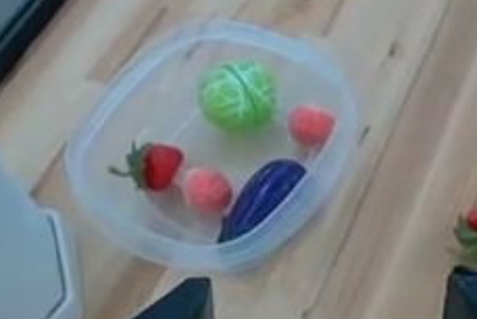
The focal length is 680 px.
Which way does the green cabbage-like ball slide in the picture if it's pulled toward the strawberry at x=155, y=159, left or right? left
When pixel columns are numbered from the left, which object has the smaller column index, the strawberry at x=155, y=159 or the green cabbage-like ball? the strawberry
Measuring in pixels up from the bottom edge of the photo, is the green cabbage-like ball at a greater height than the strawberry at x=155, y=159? yes
